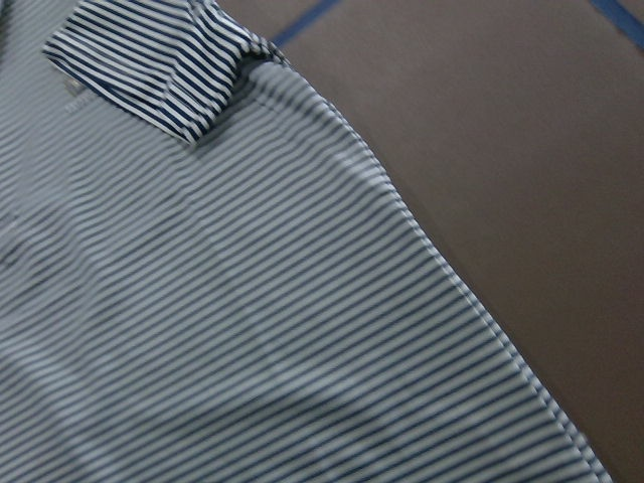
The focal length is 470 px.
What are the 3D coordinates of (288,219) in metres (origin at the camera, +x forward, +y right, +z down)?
(0.289, -0.022, -0.013)

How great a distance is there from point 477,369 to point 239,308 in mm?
141

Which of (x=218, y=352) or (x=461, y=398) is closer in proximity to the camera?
(x=461, y=398)

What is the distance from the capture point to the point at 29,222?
0.342 metres

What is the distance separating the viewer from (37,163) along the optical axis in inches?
13.89

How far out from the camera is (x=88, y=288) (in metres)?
0.315

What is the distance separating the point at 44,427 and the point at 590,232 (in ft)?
1.159

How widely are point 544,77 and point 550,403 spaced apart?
176 mm

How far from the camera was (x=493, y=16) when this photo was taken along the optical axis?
277 mm

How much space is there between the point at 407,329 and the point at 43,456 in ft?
0.824

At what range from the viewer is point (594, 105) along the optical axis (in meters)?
0.252

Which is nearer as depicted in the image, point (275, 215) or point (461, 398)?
point (461, 398)

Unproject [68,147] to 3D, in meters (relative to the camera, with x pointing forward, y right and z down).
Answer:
(0.349, -0.191, -0.069)

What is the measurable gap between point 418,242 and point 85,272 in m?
0.225

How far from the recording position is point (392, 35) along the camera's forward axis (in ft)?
0.961

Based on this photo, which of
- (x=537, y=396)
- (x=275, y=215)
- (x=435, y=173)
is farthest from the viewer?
(x=275, y=215)

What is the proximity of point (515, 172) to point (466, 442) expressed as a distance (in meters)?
0.146

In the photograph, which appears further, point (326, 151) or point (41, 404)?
point (41, 404)

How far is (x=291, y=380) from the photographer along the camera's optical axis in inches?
10.49

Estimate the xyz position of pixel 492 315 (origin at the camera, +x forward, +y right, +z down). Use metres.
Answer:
(0.247, 0.090, 0.040)

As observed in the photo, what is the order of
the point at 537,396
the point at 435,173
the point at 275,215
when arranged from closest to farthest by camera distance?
the point at 537,396 < the point at 435,173 < the point at 275,215

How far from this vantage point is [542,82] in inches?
10.32

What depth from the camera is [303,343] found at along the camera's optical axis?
270 mm
